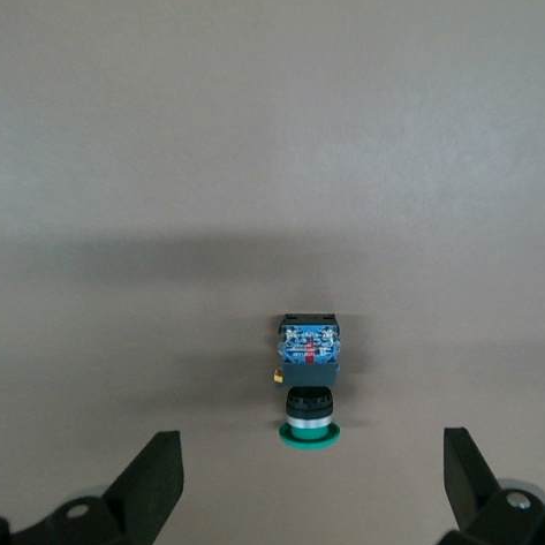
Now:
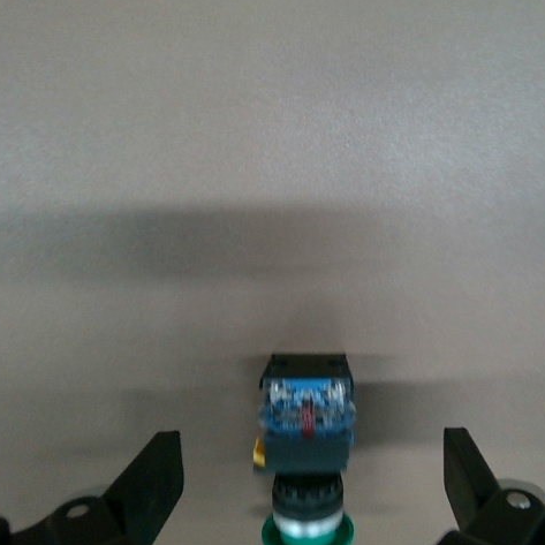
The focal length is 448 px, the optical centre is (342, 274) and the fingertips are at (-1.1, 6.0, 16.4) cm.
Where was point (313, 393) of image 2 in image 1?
[314, 333]
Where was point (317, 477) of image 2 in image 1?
[315, 389]
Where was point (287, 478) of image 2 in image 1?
[296, 391]
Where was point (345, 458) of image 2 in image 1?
[333, 377]
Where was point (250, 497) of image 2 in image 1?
[267, 415]
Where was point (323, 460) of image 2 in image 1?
[319, 378]
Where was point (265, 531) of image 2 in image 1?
[281, 431]
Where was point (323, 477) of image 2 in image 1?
[319, 389]
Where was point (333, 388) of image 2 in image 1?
[326, 331]
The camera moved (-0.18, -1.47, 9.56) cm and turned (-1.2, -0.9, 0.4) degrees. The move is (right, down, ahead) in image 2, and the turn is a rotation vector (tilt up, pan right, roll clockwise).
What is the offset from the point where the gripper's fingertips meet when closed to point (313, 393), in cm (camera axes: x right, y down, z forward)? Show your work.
In image 1: (314, 333)
Lens distortion: small
With the camera's turn undone = (314, 333) rotated by (1.2, 0.9, -0.4) degrees = (321, 324)
Disparity in y = 324 − 393 = -69 px
Pixels from centre = 324 − 274 = 50 px
Depth = (focal length × move down − pixels from centre × move ahead) ÷ disparity = (448 × (-1.47) − 50 × 9.56) ÷ (-69) = (-658.56 − 478) ÷ (-69) = -1136.56 ÷ (-69) = 16.5 cm
Right of the camera = (x − centre x) × depth ÷ focal length = (313 − 342) × 16.5 ÷ 448 = -1.1 cm
Down from the camera = (y − centre y) × depth ÷ focal length = (393 − 274) × 16.5 ÷ 448 = 4.4 cm
Offset = (right, down, depth) − fingertips = (-1.1, 4.4, 16.5) − (-1.1, 6.0, 16.4) = (0.0, -1.6, 0.1) cm
Between the fingers? maybe
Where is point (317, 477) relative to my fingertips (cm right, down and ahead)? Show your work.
In image 1: (315, 389)
Lens distortion: small
With the camera's turn undone = (315, 389) rotated by (1.2, 0.9, -0.4) degrees = (323, 379)
Disparity in y = 379 − 477 = -98 px
Pixels from centre = 379 − 274 = 105 px
Depth = (focal length × move down − pixels from centre × move ahead) ÷ disparity = (448 × (-1.47) − 105 × 9.56) ÷ (-98) = (-658.56 − 1003.8) ÷ (-98) = -1662.36 ÷ (-98) = 17.0 cm
Right of the camera = (x − centre x) × depth ÷ focal length = (317 − 342) × 17.0 ÷ 448 = -0.9 cm
Down from the camera = (y − centre y) × depth ÷ focal length = (477 − 274) × 17.0 ÷ 448 = 7.7 cm
Offset = (right, down, depth) − fingertips = (-0.9, 7.7, 17.0) − (-1.1, 6.0, 16.4) = (0.2, 1.7, 0.6) cm
Between the fingers? maybe
